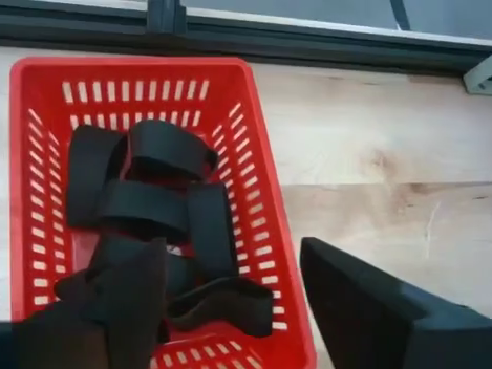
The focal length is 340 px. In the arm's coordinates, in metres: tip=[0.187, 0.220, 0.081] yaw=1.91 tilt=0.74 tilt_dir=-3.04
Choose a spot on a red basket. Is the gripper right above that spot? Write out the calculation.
Red basket: pixel (194, 92)
Going straight down, the gripper lands at: (199, 275)
Gap right in the image ≈ -0.007 m
Gap up in the image ≈ 0.096 m
Image right, in the arm's axes = (cos(yaw), sin(yaw)) = (cos(1.91), sin(1.91)) = (-0.333, 0.943)
Image up, in the arm's axes = (-sin(yaw), cos(yaw)) = (-0.943, -0.333)
Move = gap right × image right + gap up × image up = -0.007 × (-0.333, 0.943) + 0.096 × (-0.943, -0.333) = (-0.088, -0.039) m
Goal = tip + move = (0.187, 0.220) + (-0.088, -0.039) = (0.099, 0.181) m
Distance to move = √((-0.088)² + (-0.039)²) = 0.096 m
Lined up (within 0.02 m)? 0.096 ≥ 0.02, so no
